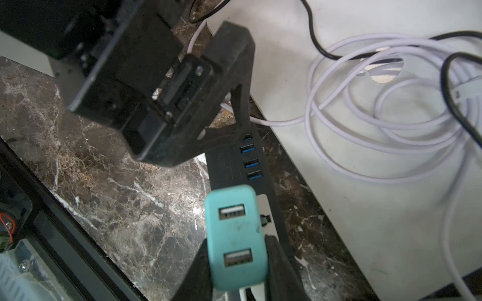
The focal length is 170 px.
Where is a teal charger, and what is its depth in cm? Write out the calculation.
Location: (236, 247)
Edge pixels: (207, 242), (262, 234)
Apparent size = √((262 - 207)² + (242 - 234)²) = 56 px
Actual size ≈ 2.4 cm
Depth = focal length × actual size / apparent size = 170 × 2.4 / 56 = 7.3 cm
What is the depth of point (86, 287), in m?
0.196
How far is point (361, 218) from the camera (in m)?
0.137
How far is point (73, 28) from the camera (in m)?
0.065
